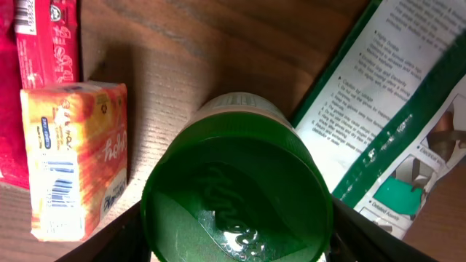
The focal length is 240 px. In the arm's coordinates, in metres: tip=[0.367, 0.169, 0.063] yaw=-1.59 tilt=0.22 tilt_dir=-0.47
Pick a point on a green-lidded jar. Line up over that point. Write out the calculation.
Green-lidded jar: pixel (237, 201)
Spot straight below the gripper: (230, 216)
Error right in the image ≈ 0.001 m
Error up in the image ≈ 0.015 m
Image right, in the arm's axes = (cos(yaw), sin(yaw)) = (cos(-1.59), sin(-1.59)) = (-0.019, -1.000)
Image up, in the arm's axes = (-sin(yaw), cos(yaw)) = (1.000, -0.019)
Move = error right * image right + error up * image up = 0.001 * (-0.019, -1.000) + 0.015 * (1.000, -0.019) = (0.015, -0.001) m
New position = tip + move = (0.367, 0.169) + (0.015, -0.001) = (0.382, 0.168) m
Length of the move = sqrt(0.015^2 + (-0.001)^2) = 0.015 m
Lined up already (within 0.02 m)? 0.015 < 0.02, so yes
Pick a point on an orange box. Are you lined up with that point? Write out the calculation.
Orange box: pixel (75, 118)
Spot straight below the gripper: (230, 216)
Error right in the image ≈ -0.065 m
Error up in the image ≈ 0.038 m
Image right, in the arm's axes = (cos(yaw), sin(yaw)) = (cos(-1.59), sin(-1.59)) = (-0.019, -1.000)
Image up, in the arm's axes = (-sin(yaw), cos(yaw)) = (1.000, -0.019)
Move = error right * image right + error up * image up = -0.065 * (-0.019, -1.000) + 0.038 * (1.000, -0.019) = (0.039, 0.064) m
New position = tip + move = (0.367, 0.169) + (0.039, 0.064) = (0.406, 0.233) m
Length of the move = sqrt(0.039^2 + 0.064^2) = 0.075 m
Lined up (within 0.02 m)? 0.075 >= 0.02, so no
